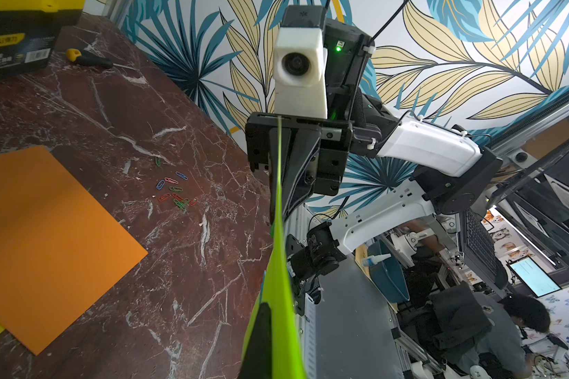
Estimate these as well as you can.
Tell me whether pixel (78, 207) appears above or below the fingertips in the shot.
Above.
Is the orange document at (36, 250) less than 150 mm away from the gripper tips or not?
No.
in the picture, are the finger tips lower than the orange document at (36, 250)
Yes.
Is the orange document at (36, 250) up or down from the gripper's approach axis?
Down.
